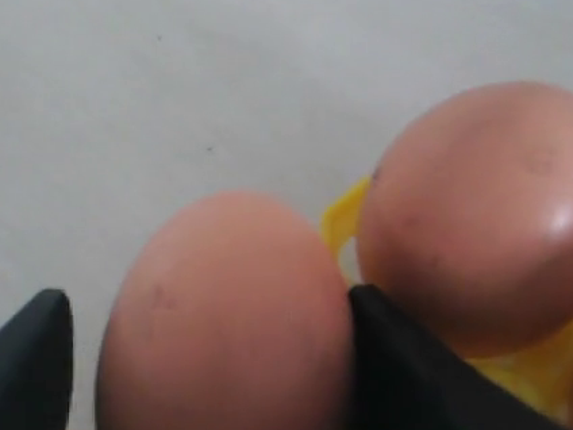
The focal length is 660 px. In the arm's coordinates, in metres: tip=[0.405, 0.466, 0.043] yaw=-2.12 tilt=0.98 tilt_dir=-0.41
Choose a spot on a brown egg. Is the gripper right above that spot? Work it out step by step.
Brown egg: pixel (223, 361)
Where the gripper would land: (211, 334)
Gap right in the picture ≈ 0.007 m
Gap up in the picture ≈ -0.013 m
Picture right, in the arm's axes = (cos(yaw), sin(yaw)) = (cos(-2.12), sin(-2.12)) = (-0.522, -0.853)
Picture up, in the arm's axes = (-sin(yaw), cos(yaw)) = (0.853, -0.522)
Move = gap right × picture right + gap up × picture up = 0.007 × (-0.522, -0.853) + (-0.013) × (0.853, -0.522) = (-0.015, 0.001) m
New position = tip + move = (0.405, 0.466) + (-0.015, 0.001) = (0.390, 0.467) m
Length of the move = √((-0.015)² + 0.001²) = 0.015 m
Lined up (within 0.02 m)? 0.015 < 0.02, so yes
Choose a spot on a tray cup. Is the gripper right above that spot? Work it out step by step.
Tray cup: pixel (541, 368)
Where the gripper would land: (211, 334)
Gap right in the picture ≈ 0.063 m
Gap up in the picture ≈ 0.001 m
Picture right, in the arm's axes = (cos(yaw), sin(yaw)) = (cos(-2.12), sin(-2.12)) = (-0.522, -0.853)
Picture up, in the arm's axes = (-sin(yaw), cos(yaw)) = (0.853, -0.522)
Move = gap right × picture right + gap up × picture up = 0.063 × (-0.522, -0.853) + 0.001 × (0.853, -0.522) = (-0.032, -0.054) m
New position = tip + move = (0.405, 0.466) + (-0.032, -0.054) = (0.373, 0.412) m
Length of the move = √((-0.032)² + (-0.054)²) = 0.063 m
Lined up (within 0.02 m)? 0.063 ≥ 0.02, so no
